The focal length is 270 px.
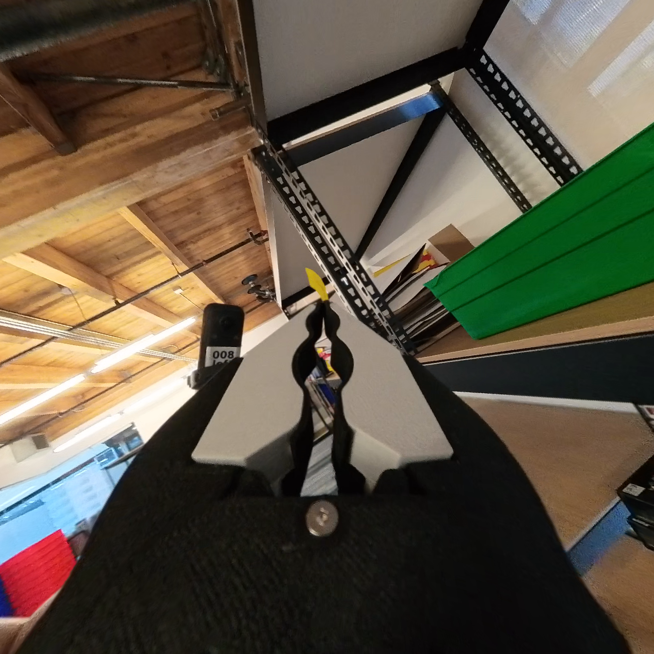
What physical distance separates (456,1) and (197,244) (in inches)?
142.33

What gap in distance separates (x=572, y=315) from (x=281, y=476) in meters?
0.303

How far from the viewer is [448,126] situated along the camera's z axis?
0.875 metres

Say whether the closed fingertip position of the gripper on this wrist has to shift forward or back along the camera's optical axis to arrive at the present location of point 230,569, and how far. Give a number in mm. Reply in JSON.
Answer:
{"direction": "back", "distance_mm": 109}

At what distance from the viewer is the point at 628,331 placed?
0.183m

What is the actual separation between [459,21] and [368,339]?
948 millimetres

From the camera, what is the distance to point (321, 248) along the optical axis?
2.160ft

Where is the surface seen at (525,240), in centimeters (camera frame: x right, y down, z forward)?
(19.5, -8.5, 27.0)

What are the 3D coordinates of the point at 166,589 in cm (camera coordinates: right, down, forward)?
(-2.5, 4.0, 4.2)

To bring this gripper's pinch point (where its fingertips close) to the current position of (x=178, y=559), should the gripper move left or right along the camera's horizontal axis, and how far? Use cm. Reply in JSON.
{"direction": "left", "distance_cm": 2.3}

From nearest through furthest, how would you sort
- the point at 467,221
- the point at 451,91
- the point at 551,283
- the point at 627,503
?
the point at 551,283 < the point at 627,503 < the point at 451,91 < the point at 467,221

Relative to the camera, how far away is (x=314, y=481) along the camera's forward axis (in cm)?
377.6

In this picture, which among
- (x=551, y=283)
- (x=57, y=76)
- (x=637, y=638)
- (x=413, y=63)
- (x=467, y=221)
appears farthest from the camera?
(x=57, y=76)

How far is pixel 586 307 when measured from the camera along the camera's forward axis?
9.89 inches

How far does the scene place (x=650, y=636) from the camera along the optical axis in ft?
1.355

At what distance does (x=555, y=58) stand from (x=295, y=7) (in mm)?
561

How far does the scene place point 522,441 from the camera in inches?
38.44

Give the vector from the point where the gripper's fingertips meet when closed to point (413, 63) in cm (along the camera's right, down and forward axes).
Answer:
(21.6, -63.9, 52.6)

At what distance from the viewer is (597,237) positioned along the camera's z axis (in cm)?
23.0

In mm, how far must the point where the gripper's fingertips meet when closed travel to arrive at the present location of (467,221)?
1065

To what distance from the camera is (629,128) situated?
54.6 centimetres

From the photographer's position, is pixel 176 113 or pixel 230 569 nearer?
pixel 230 569

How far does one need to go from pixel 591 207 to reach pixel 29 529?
284.46 inches

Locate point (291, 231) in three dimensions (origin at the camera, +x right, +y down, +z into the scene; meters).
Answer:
(-0.133, -0.358, 1.033)

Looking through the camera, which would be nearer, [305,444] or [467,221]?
[305,444]

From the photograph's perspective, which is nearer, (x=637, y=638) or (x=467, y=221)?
(x=637, y=638)

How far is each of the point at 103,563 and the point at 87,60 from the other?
101.54 inches
